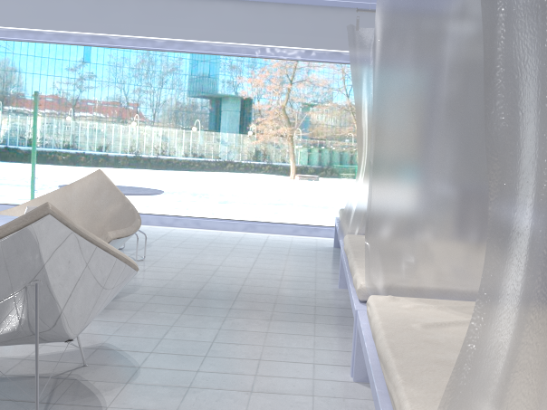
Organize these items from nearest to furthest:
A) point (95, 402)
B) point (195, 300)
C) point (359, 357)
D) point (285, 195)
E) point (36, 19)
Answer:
point (95, 402) → point (359, 357) → point (195, 300) → point (36, 19) → point (285, 195)

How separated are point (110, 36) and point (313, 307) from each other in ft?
15.8

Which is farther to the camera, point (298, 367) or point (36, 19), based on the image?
point (36, 19)

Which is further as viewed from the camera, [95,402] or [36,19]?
[36,19]

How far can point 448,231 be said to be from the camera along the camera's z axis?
3449mm

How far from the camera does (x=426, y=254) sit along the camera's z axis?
11.4ft

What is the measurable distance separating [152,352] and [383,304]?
119 cm

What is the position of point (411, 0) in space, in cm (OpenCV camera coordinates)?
(59, -88, 339)

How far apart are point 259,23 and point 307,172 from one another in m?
2.47

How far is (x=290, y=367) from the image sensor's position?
3657mm

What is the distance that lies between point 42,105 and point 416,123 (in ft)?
25.8

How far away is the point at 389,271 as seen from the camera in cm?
346

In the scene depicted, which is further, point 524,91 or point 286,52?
point 286,52

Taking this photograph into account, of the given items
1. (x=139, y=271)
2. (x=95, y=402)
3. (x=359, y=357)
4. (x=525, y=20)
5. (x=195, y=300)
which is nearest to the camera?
(x=525, y=20)

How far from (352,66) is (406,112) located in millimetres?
2282

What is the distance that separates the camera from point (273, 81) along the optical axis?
401 inches

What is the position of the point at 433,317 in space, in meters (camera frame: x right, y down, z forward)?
(0.59, 0.42, 2.98)

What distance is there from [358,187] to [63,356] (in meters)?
2.70

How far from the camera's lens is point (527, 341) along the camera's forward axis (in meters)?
1.24

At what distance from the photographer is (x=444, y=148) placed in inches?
136

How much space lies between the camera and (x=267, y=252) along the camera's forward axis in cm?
723

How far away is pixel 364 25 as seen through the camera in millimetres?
8338

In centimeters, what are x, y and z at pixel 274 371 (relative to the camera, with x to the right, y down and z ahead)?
(1, 73, 357)
